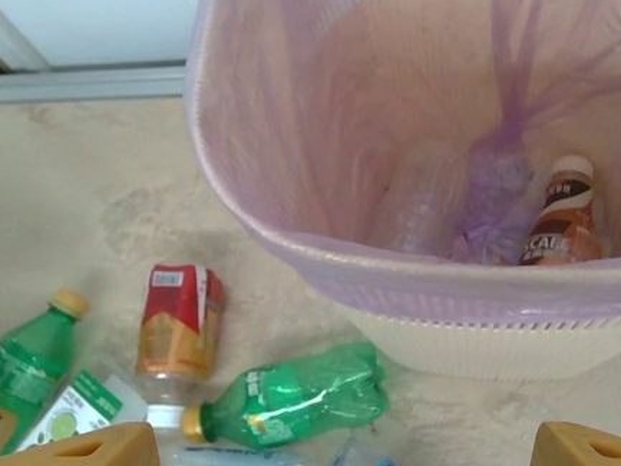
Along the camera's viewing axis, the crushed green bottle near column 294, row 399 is 0.407 meters out.
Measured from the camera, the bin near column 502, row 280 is 0.156 meters away.
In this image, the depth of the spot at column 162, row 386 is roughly 0.452 meters.
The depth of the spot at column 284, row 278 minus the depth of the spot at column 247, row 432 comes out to 0.100 meters.
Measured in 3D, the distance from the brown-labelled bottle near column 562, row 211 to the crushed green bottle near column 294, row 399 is 0.244 meters.
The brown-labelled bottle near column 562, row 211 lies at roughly 0.417 meters from the camera.
